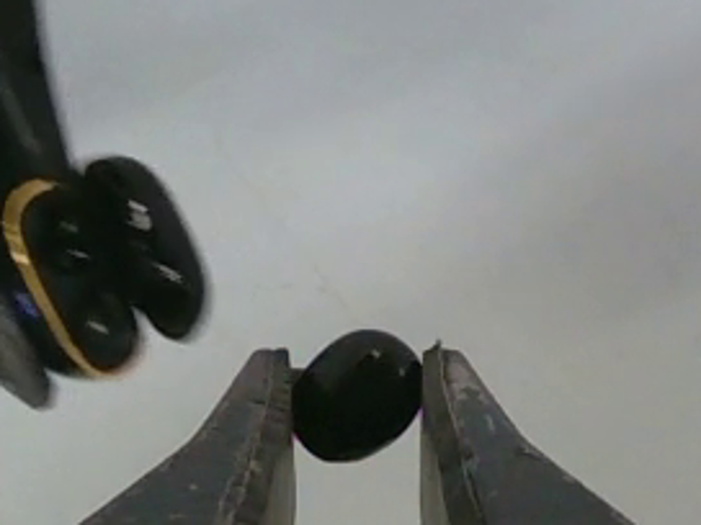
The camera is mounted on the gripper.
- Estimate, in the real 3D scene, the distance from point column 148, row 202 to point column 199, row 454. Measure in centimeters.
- Around 18.0 centimeters.
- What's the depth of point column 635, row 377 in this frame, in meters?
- 0.567 meters, roughly.
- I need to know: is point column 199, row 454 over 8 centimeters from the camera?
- yes
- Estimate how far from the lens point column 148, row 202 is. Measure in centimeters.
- About 27.8 centimeters from the camera.
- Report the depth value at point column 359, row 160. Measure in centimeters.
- About 62.2 centimeters from the camera.
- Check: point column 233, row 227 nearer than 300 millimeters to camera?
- no
